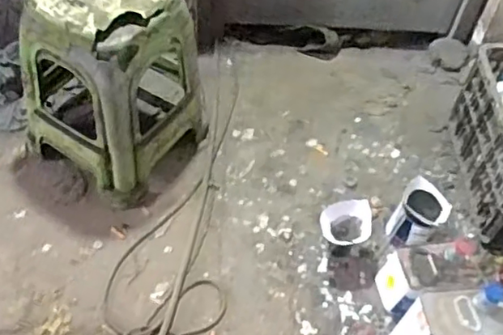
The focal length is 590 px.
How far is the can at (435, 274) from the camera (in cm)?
136.0
